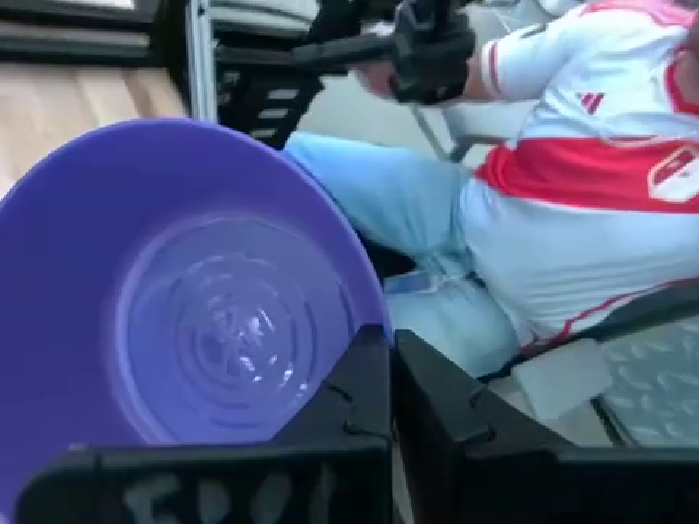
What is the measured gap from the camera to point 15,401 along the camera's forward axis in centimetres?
13.0

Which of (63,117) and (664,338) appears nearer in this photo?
(63,117)

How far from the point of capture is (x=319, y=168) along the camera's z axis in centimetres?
95.2

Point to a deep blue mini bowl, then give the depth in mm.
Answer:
[159, 315], 154 mm

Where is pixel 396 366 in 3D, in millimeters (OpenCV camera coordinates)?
(9, 20, 88)

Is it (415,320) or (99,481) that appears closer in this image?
(99,481)

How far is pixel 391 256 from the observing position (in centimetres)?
98.9

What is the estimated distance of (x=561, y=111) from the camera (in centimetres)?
74.2

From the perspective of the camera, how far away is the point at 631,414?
88.10 inches

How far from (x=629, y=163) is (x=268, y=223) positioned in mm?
707

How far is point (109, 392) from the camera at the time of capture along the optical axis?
0.150m

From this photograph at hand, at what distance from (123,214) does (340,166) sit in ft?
2.747

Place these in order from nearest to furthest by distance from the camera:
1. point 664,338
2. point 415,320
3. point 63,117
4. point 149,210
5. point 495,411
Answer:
point 495,411 < point 149,210 < point 63,117 < point 415,320 < point 664,338

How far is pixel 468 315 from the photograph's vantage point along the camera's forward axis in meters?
0.885

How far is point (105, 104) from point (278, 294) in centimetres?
44.7

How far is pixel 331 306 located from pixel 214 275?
0.040 meters

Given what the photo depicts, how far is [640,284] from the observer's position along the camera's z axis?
2.503 ft

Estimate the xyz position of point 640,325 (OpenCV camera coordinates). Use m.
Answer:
(0.557, 0.121, 0.893)
